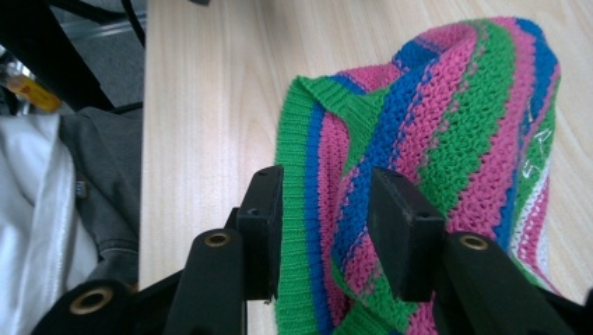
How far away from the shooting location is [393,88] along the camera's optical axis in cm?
10.2

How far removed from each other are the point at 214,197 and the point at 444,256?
0.416 ft

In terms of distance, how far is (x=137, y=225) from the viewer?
264 mm

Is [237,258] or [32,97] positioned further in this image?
[32,97]

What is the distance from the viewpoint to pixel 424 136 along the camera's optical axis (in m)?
0.094

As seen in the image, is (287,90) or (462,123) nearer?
(462,123)

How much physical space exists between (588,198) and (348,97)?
125 millimetres

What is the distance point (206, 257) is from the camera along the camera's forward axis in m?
0.058

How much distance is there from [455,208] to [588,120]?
136 mm

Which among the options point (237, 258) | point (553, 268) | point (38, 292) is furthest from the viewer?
point (38, 292)

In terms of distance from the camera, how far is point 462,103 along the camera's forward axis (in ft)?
0.296

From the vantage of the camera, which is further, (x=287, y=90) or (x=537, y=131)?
(x=287, y=90)

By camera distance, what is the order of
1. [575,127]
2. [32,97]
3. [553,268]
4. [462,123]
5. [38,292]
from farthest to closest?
[32,97] > [38,292] > [575,127] > [553,268] > [462,123]

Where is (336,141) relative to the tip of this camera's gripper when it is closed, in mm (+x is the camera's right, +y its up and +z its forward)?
(13, 20, 52)

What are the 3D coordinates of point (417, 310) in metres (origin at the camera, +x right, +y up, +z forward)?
(0.035, -0.041, 0.087)

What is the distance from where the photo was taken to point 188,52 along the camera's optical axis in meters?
0.208

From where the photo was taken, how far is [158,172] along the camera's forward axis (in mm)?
176

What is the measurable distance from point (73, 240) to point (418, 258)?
0.268 metres

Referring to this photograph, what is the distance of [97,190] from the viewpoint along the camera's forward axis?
0.869 feet

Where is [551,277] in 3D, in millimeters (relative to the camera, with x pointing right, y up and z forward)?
(114, -49, 135)

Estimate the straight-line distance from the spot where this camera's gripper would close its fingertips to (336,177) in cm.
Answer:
4.6

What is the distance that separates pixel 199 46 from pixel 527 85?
189mm

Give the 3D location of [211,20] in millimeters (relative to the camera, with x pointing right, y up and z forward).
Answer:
(-60, 106, 217)

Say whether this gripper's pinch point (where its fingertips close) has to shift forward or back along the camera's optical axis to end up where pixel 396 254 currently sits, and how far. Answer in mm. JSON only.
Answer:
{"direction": "back", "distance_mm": 38}

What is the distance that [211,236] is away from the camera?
6.6 cm

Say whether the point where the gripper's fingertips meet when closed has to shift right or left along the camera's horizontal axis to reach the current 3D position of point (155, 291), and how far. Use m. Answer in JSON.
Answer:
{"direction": "left", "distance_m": 0.036}

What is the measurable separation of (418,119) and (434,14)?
0.141 m
